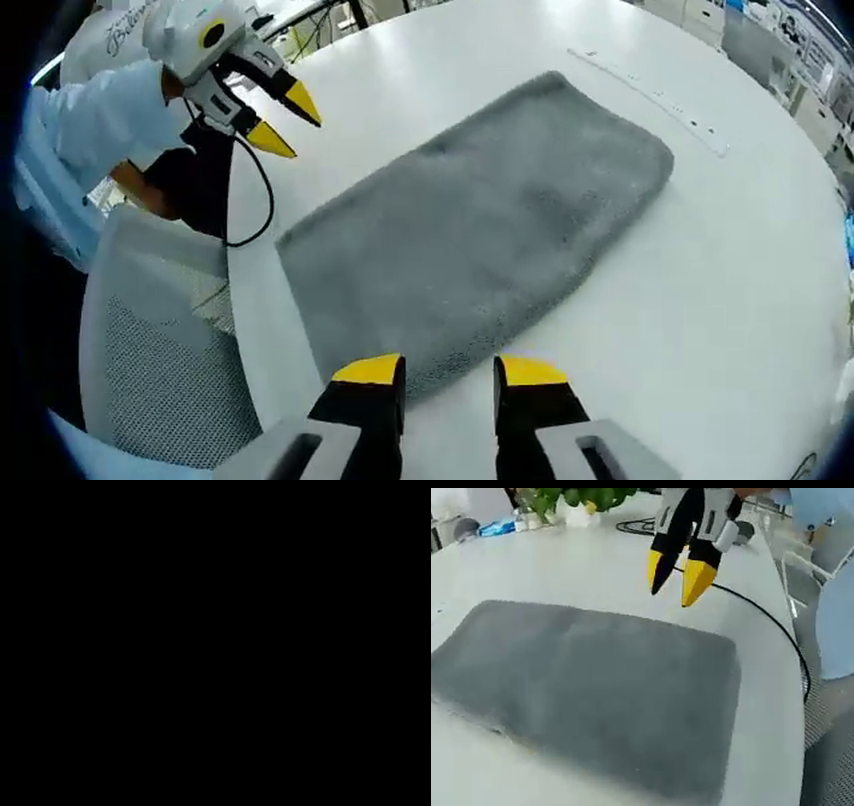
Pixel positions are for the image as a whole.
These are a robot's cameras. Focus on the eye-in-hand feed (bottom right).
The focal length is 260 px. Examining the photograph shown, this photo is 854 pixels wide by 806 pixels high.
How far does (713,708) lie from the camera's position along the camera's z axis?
0.23 m

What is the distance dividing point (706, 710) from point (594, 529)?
659 millimetres

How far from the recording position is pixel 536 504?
2.059 ft

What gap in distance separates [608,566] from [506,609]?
222 millimetres

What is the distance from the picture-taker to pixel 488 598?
0.39m

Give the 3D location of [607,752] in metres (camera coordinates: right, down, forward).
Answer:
(-0.027, 0.083, 0.190)

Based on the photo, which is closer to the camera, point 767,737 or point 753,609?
point 767,737

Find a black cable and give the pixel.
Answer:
[781, 623]

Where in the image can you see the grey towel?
(583,695)

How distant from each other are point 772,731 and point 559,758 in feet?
0.66

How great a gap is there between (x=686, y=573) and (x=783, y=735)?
0.18 metres

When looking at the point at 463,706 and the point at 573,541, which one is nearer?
the point at 463,706

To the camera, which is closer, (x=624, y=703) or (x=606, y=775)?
(x=606, y=775)

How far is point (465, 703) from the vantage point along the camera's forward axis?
205 millimetres

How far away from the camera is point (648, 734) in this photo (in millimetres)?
205

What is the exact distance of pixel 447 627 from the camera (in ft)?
1.07

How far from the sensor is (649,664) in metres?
0.26

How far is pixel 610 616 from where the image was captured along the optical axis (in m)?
0.31

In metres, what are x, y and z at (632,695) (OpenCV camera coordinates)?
(-0.009, 0.045, 0.232)
